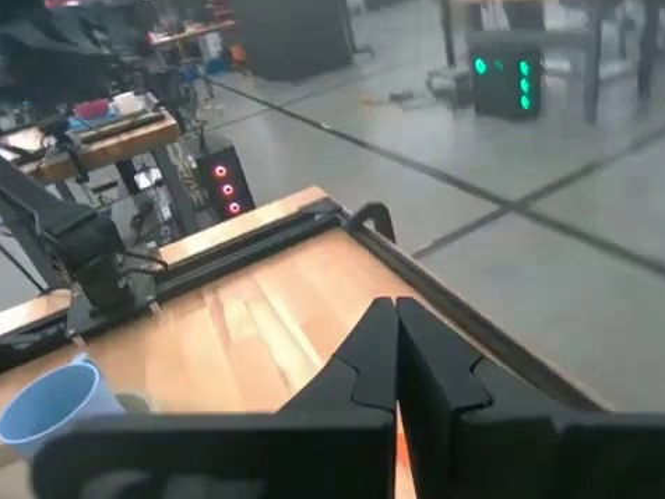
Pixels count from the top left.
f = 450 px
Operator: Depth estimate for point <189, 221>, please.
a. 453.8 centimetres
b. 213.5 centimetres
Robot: b. 213.5 centimetres
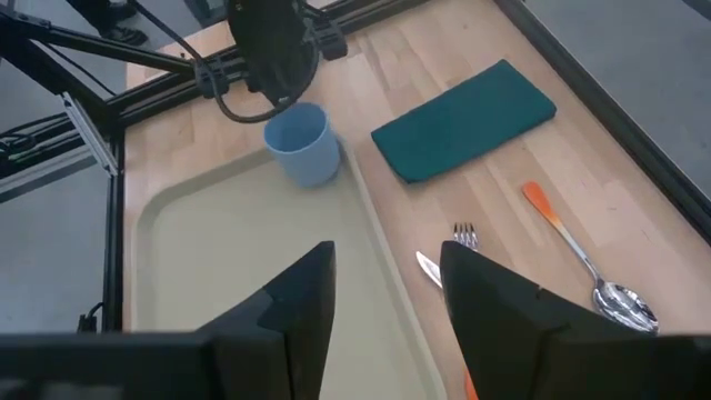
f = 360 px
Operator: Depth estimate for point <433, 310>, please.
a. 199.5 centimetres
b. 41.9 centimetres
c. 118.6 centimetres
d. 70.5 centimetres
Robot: b. 41.9 centimetres
